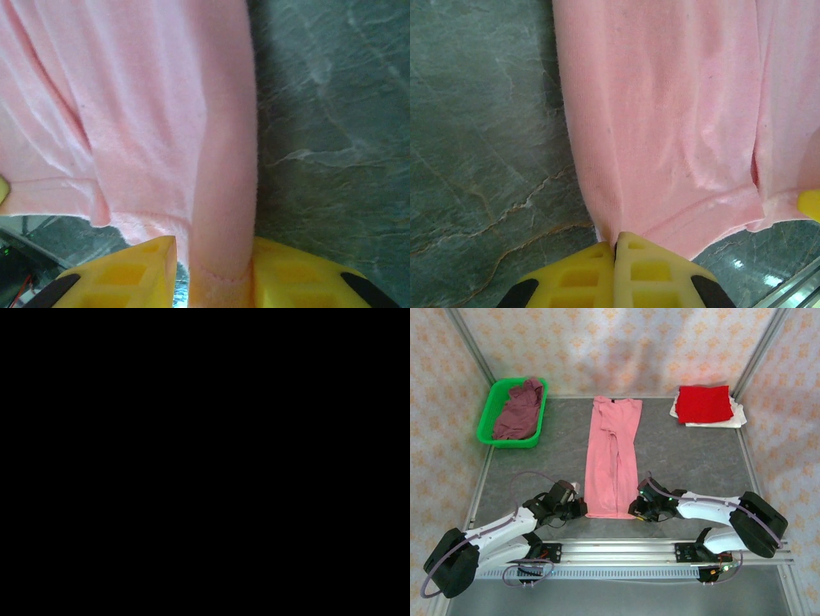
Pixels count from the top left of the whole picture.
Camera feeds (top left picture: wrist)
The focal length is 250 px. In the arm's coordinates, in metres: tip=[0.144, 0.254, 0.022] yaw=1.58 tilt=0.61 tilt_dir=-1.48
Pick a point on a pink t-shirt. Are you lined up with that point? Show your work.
Pink t-shirt: pixel (141, 109)
Going straight down, the gripper lands at: (208, 246)
Error right in the image: about -0.030 m
Error up in the image: about 0.047 m
Image right, in the arm's axes = (cos(yaw), sin(yaw)) = (cos(1.58), sin(1.58)) = (-0.009, 1.000)
Image up, in the arm's axes = (-sin(yaw), cos(yaw)) = (-1.000, -0.009)
Move = error right * image right + error up * image up = -0.030 * (-0.009, 1.000) + 0.047 * (-1.000, -0.009) = (-0.047, -0.030) m
Goal = tip + move = (0.144, 0.254) + (-0.047, -0.030) = (0.097, 0.224) m
Distance to move = sqrt((-0.047)^2 + (-0.030)^2) = 0.056 m
Lined up (within 0.02 m)? 0.056 >= 0.02, so no
